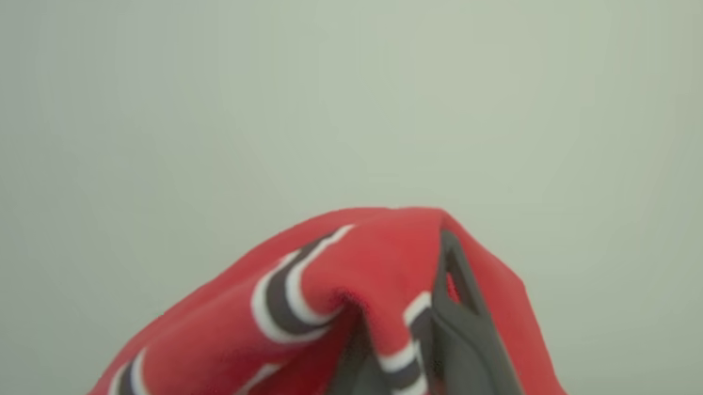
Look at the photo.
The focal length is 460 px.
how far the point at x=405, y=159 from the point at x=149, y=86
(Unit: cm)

32.2 centimetres

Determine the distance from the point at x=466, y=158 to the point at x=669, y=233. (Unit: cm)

30.3 centimetres

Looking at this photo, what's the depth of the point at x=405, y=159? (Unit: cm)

61.4 centimetres

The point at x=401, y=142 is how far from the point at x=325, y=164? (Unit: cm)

10.2 centimetres

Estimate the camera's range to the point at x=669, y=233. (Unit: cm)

59.9 centimetres

